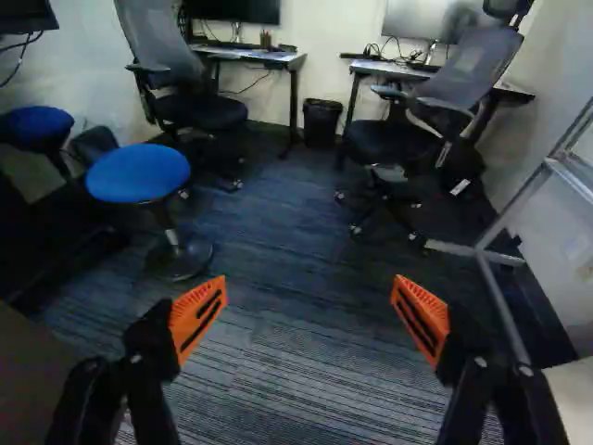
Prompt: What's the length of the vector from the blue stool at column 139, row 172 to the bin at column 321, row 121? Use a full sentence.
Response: The blue stool at column 139, row 172 and the bin at column 321, row 121 sit about 174.4 centimetres from each other.

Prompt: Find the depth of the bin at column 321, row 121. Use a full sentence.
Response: The camera sees the bin at column 321, row 121 at a depth of 209.8 centimetres.

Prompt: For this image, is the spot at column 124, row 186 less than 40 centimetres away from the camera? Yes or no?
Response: No

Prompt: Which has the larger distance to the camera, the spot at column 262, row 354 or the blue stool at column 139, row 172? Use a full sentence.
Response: Measured from the camera, the farther of the spot at column 262, row 354 and the blue stool at column 139, row 172 is the spot at column 262, row 354.

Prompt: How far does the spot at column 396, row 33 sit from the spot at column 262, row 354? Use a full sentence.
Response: A straight line from the spot at column 262, row 354 to the spot at column 396, row 33 would be 227.6 centimetres long.

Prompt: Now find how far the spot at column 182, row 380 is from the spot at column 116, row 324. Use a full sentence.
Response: The 3D distance between the spot at column 116, row 324 and the spot at column 182, row 380 comes to 39.7 centimetres.

